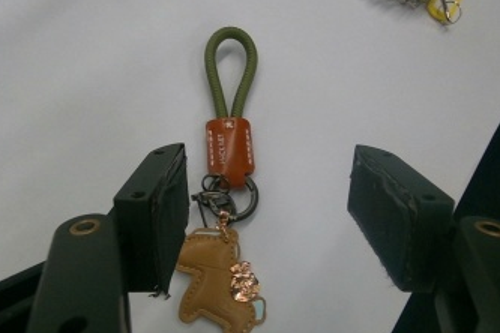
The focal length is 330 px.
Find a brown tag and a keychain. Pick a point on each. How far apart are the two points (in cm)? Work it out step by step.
Brown tag: pixel (230, 153), depth ≈ 17.8 cm
Keychain: pixel (221, 297), depth ≈ 15.6 cm
Gap across the image ≈ 7.1 cm
Depth gap = 17.8 - 15.6 = 2.2 cm
Distance = √(gap across the image² + depth gap²) = √(7.1² + 2.2²) = 7.4 cm
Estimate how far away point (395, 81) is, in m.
0.231
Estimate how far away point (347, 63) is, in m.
0.229
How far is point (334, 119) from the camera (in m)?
0.211
